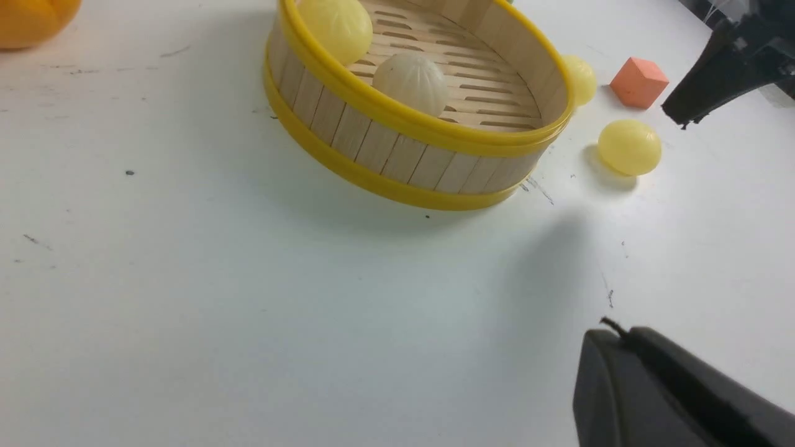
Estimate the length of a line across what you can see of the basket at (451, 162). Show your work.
Actual span ≈ 21.8 cm
Edge pixels: (271, 104), (572, 104)
Span in the image = 572 − 271 = 301 px
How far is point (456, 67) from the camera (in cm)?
46.4
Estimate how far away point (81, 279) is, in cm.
26.2
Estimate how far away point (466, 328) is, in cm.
32.5
